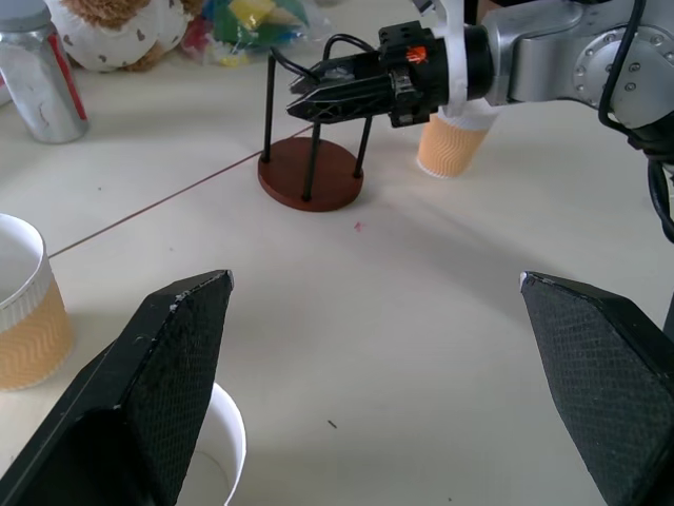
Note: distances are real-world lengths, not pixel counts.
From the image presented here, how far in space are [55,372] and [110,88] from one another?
330 mm

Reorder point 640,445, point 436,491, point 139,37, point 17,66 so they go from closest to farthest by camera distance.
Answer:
point 640,445 < point 436,491 < point 17,66 < point 139,37

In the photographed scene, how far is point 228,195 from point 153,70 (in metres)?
0.23

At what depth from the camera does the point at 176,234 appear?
34.2 centimetres

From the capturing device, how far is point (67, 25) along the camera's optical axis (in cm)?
39.7

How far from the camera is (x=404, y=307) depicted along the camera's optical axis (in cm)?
32.5

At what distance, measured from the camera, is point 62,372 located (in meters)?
0.26

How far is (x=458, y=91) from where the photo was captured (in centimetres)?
27.9

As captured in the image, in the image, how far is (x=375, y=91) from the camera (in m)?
0.28

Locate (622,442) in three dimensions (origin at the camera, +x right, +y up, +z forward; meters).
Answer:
(0.046, -0.030, 0.067)

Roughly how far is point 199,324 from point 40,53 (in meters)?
0.37

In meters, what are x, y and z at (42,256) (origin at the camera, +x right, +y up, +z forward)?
(-0.156, -0.001, 0.218)

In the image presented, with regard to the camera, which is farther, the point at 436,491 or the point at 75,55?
the point at 75,55

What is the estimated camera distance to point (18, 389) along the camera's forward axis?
0.25 m

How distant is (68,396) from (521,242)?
400 mm

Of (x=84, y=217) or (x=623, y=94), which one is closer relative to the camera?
(x=623, y=94)

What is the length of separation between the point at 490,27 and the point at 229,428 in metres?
0.29

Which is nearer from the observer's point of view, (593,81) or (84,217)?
(593,81)

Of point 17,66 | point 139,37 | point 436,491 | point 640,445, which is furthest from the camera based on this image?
point 139,37

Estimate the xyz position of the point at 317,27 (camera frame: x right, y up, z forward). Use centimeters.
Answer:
(-2.7, 30.9, 56.5)

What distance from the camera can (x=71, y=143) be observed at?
0.39 m

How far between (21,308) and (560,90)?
0.34m

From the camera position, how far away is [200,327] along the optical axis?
8.2cm
